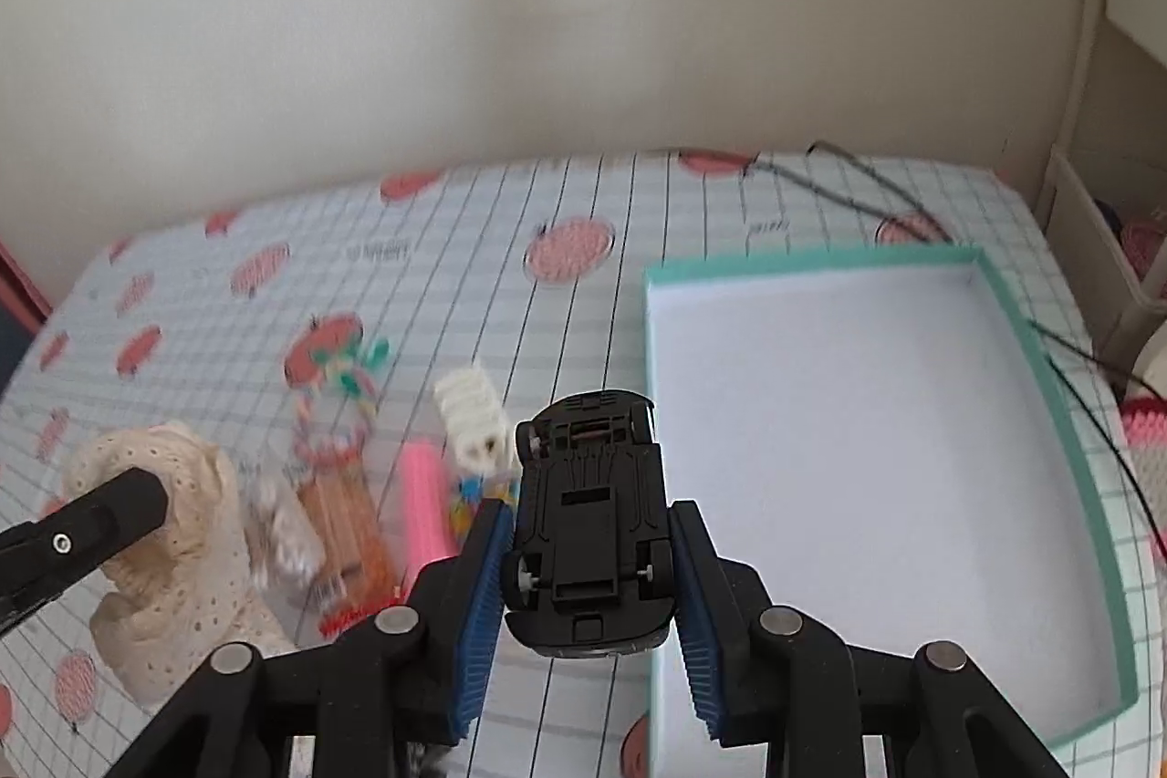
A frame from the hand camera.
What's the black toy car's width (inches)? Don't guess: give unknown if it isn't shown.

1.3

